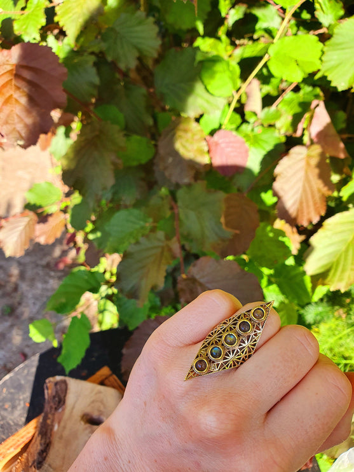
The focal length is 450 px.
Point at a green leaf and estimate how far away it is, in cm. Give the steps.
Pixel: (93, 158)
Edge pixels: (79, 191), (108, 121)
Apparent size = √((108 - 79)² + (191 - 121)²) = 76 px
True size ≈ 7.2 cm
Depth = focal length · true size / apparent size = 450 · 7.2 / 76 = 42.6 cm
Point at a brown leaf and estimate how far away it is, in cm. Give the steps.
Pixel: (218, 280)
Edge pixels: (179, 277), (258, 284)
Apparent size = √((258 - 179)² + (284 - 277)²) = 79 px
True size ≈ 6.7 cm
Depth = focal length · true size / apparent size = 450 · 6.7 / 79 = 38.2 cm
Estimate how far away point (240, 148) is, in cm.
45.5
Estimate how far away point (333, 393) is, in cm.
26.4
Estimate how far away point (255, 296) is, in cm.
37.0
